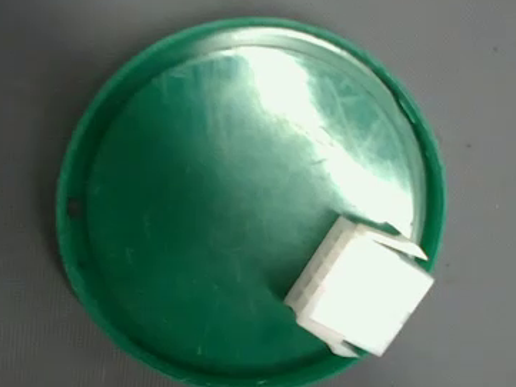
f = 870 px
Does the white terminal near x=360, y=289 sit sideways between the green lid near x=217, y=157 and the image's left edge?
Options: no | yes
no
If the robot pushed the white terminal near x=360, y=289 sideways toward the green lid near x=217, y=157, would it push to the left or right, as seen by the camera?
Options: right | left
left
